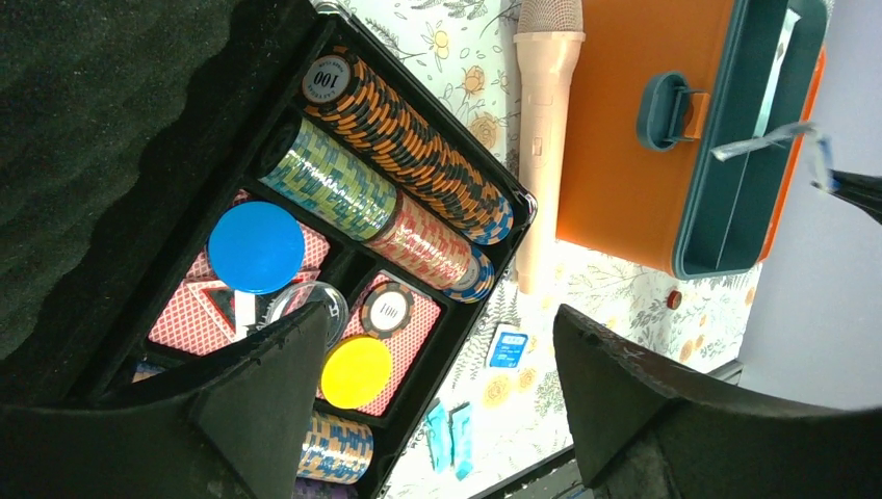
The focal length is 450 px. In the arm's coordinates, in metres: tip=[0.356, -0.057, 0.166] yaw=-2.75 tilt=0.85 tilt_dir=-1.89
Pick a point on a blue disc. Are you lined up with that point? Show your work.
Blue disc: at (255, 241)
Spot straight below the gripper: (298, 238)
Offset right in the image ≈ -0.024 m
Offset up in the image ≈ 0.001 m
Image right, in the arm's axes = (cos(yaw), sin(yaw)) = (cos(-2.75), sin(-2.75)) = (-0.924, -0.382)
Image up, in the arm's axes = (-sin(yaw), cos(yaw)) = (0.382, -0.924)
Move = offset right × image right + offset up × image up = -0.024 × (-0.924, -0.382) + 0.001 × (0.382, -0.924) = (0.023, 0.008) m
New position = tip + move = (0.356, -0.057) + (0.023, 0.008) = (0.379, -0.049) m
Distance to move = √(0.023² + 0.008²) = 0.024 m
Lined up (within 0.02 m)? 0.024 ≥ 0.02, so no
